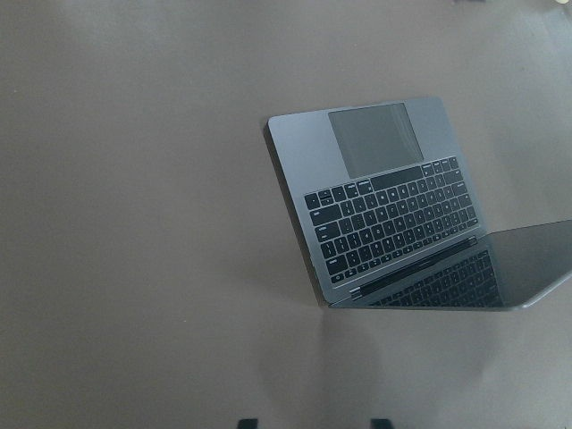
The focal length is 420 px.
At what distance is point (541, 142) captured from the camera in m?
0.75

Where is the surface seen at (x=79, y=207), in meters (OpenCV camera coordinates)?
(-0.174, -0.008, 0.348)

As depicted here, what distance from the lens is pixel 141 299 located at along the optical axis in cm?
35.7

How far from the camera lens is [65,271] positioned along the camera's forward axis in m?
0.33

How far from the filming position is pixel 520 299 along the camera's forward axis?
272 millimetres

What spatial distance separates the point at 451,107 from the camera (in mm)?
636

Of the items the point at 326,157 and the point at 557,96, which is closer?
the point at 326,157

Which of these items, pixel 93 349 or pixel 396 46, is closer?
pixel 93 349

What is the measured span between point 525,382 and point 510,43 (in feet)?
1.95

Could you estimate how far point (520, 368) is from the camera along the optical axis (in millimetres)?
583

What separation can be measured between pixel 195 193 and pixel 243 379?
18.1 centimetres

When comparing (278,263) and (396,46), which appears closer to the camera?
(278,263)

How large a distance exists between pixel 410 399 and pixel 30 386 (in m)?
0.38

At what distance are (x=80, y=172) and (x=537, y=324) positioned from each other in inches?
25.49

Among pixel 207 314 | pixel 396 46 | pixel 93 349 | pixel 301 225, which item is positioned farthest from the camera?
pixel 396 46

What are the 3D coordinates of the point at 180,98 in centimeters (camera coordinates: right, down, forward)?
(-10.6, -11.8, 41.6)

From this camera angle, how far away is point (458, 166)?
0.60 metres

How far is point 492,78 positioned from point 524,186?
0.19 metres

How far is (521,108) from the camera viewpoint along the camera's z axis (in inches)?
29.03

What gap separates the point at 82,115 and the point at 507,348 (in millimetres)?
597

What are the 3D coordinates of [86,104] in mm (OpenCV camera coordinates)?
(-178, -101, 370)

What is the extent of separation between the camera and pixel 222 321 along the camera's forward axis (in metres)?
0.39

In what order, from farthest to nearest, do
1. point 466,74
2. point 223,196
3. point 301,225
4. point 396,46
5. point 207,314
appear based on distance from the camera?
point 466,74, point 396,46, point 301,225, point 223,196, point 207,314
